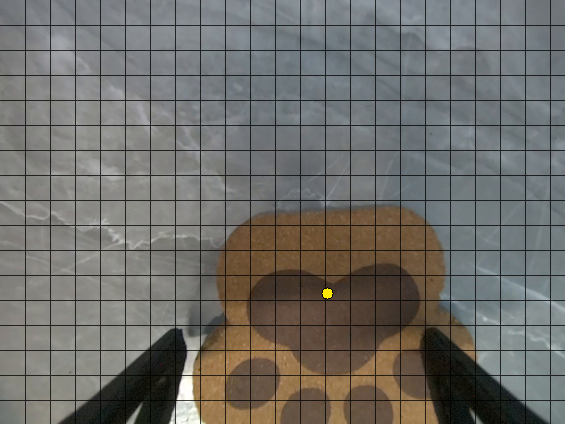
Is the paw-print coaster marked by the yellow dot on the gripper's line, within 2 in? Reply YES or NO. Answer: YES
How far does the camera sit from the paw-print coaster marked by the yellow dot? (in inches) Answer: 4 in
